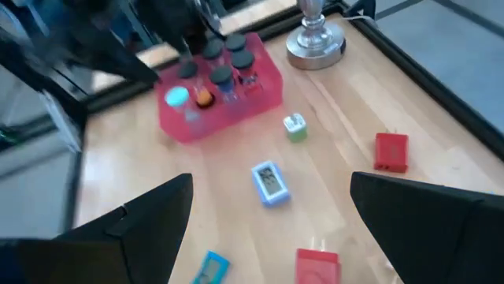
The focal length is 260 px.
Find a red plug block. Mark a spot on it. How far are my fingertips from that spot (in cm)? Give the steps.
Where the fingertips would meet: at (276, 184), depth ~ 10.9 cm
Red plug block: at (390, 143), depth ~ 39.5 cm
Forward = object depth - fingertip depth = 39.5 - 10.9 = 28.6 cm
Right of the fingertips ~ 20.5 cm
Down from the fingertips ~ -1.5 cm
Distance = sqrt(forward**2 + right**2 + down**2) = sqrt(28.6**2 + 20.5**2 + (-1.5)**2) = 35.2 cm
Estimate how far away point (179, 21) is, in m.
0.54
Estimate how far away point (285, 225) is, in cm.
39.6
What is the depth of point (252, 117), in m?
0.53
